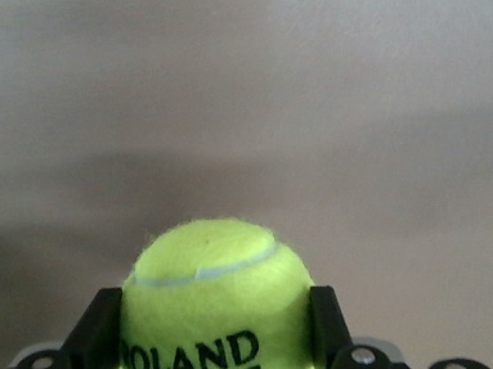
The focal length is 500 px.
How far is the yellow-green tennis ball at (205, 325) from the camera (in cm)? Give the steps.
Physical size ~ 5.2 cm
Opposite edges: (121, 325), (308, 325)
Size in pixels = 308 - 121 = 187 px
Depth = focal length * physical size / size in pixels = 500 * 5.2 / 187 = 13.9 cm
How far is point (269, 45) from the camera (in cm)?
25.0
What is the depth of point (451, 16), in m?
0.245
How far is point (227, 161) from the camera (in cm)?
26.8
